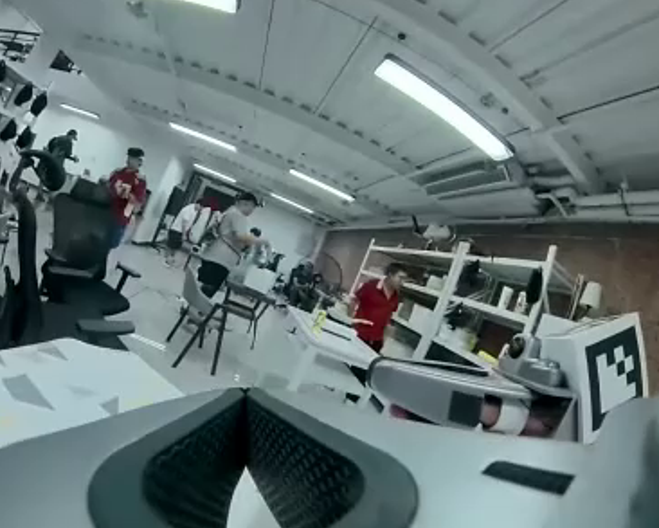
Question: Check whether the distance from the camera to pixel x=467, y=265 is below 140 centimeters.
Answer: no

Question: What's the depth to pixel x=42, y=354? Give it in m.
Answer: 0.384

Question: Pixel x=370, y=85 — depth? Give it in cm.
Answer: 234.8

